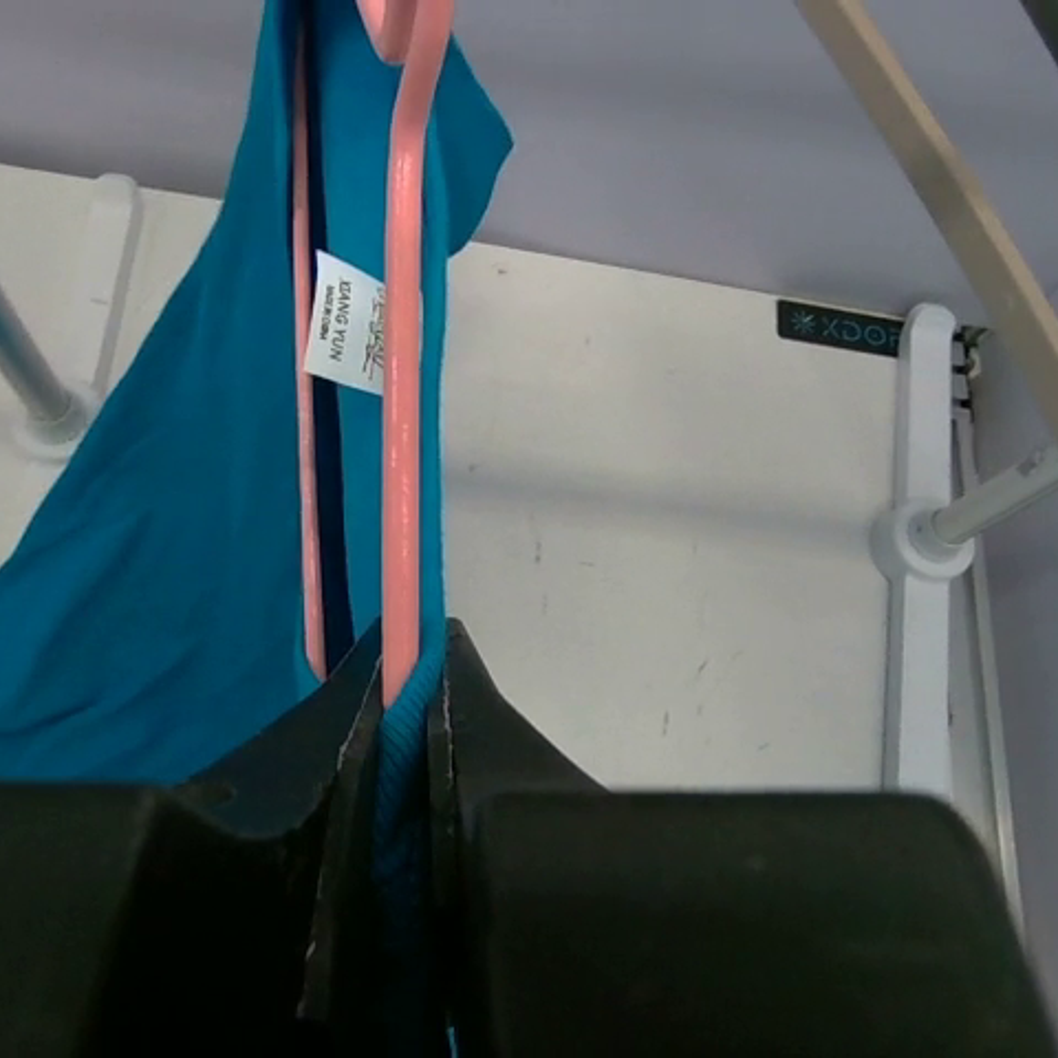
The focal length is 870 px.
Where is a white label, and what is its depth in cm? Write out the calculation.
Position in the image: (344, 353)
Endpoints: (342, 384), (357, 271)
Span in the image = √((357 − 342)² + (384 − 271)²) = 114 px
Physical span ≈ 2.1 cm
Depth = focal length × physical span ÷ span in the image = 870 × 2.1 ÷ 114 = 16.0 cm
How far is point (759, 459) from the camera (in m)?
0.604
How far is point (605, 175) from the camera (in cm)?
57.1
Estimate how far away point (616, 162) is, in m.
0.560
